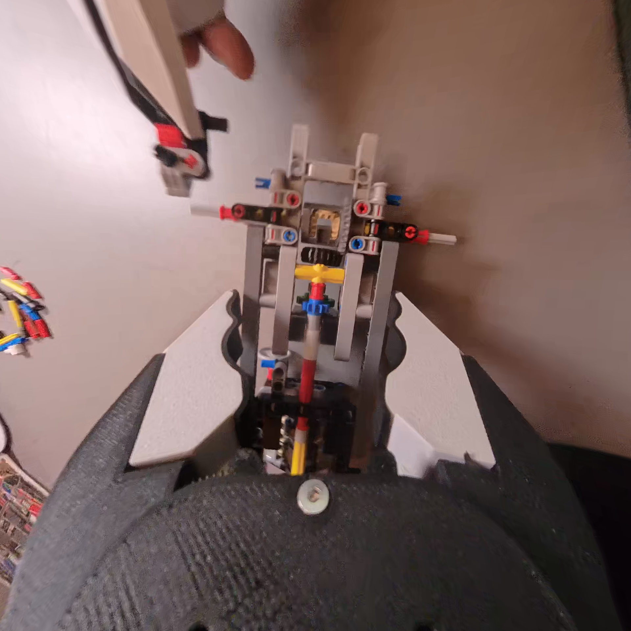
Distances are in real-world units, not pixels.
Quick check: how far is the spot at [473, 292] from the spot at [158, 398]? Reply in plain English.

169 millimetres

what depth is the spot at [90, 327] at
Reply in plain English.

Roughly 218 millimetres.

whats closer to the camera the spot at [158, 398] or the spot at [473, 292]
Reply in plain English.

The spot at [158, 398] is nearer.

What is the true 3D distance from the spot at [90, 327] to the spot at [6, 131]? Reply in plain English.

Just about 149 millimetres.

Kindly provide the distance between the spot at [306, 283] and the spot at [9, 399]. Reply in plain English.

About 317 millimetres.

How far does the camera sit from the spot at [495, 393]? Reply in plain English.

It's roughly 76 millimetres from the lens.

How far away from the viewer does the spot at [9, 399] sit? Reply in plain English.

Close to 255 millimetres.

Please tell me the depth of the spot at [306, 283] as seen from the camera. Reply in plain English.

It's about 172 millimetres away.

